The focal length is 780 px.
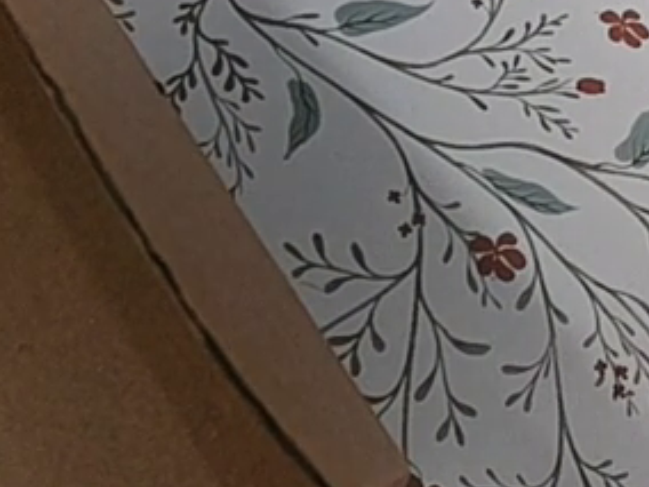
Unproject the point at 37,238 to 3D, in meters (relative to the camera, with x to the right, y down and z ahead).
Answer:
(-0.046, -0.001, 0.120)

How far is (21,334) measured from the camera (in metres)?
0.115

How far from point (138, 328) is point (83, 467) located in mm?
23

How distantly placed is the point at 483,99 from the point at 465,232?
0.044m

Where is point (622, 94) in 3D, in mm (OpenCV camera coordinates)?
(95, -47, 234)

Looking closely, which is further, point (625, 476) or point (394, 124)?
point (394, 124)

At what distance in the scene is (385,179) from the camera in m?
0.225

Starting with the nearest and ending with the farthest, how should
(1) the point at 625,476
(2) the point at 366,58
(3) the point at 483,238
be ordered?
(1) the point at 625,476, (3) the point at 483,238, (2) the point at 366,58

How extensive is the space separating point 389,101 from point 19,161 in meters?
0.134

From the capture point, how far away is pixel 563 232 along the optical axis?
0.716 feet

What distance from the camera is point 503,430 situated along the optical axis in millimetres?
199

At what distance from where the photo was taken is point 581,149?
0.227 metres

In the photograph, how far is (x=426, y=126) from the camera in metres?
0.231

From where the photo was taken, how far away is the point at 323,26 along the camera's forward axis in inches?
9.64

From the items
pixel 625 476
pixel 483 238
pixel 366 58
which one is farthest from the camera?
pixel 366 58

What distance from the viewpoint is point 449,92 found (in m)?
0.235

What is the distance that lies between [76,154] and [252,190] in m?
0.102

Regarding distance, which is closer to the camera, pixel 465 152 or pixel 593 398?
pixel 593 398

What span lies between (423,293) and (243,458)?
113 mm

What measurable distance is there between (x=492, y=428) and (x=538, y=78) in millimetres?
110

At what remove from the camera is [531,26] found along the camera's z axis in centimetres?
24.3

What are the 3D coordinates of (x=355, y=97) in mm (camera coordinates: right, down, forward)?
(9, -45, 235)

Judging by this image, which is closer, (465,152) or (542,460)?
(542,460)
